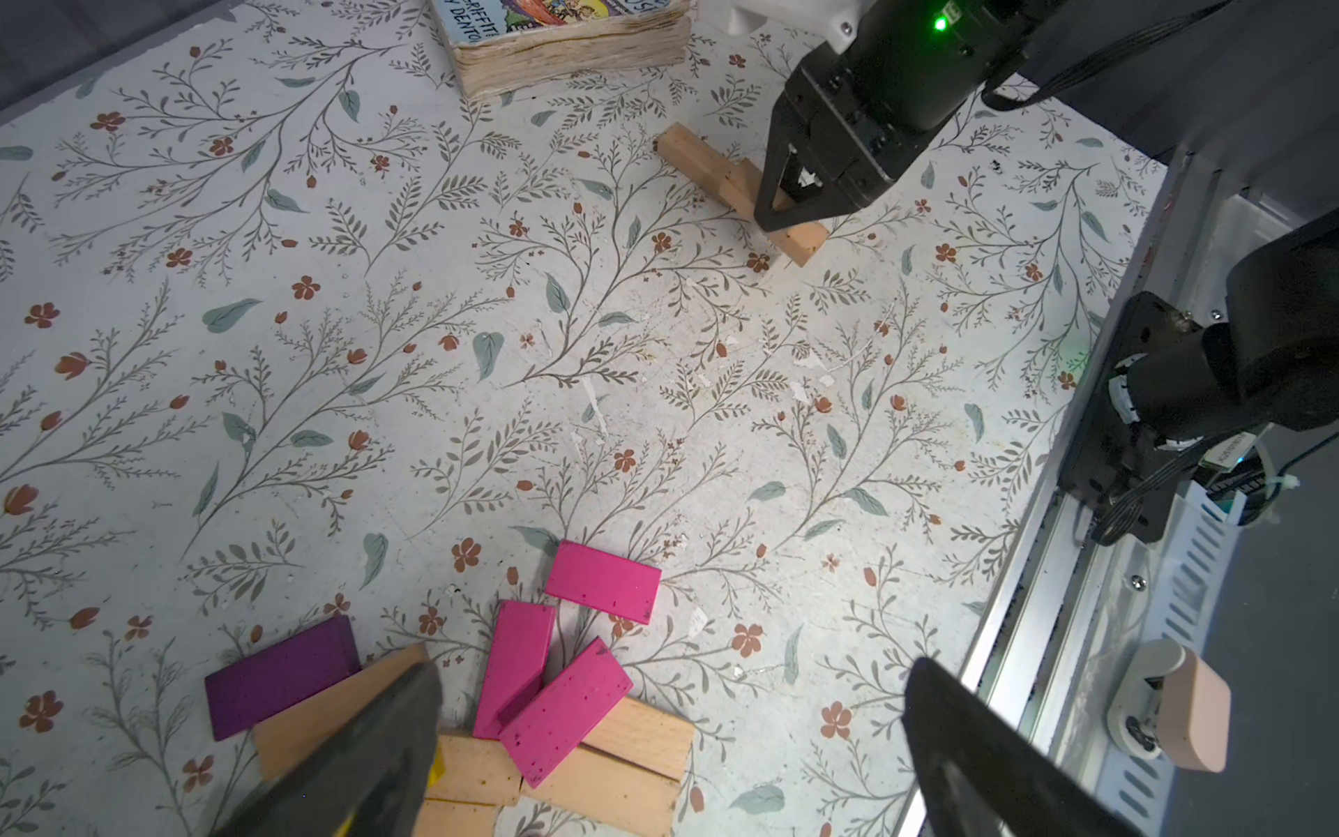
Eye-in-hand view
| the purple block width (real) | 30 mm |
| the purple block distance to camera | 228 mm |
| sensor-to-tan bar distance | 228 mm |
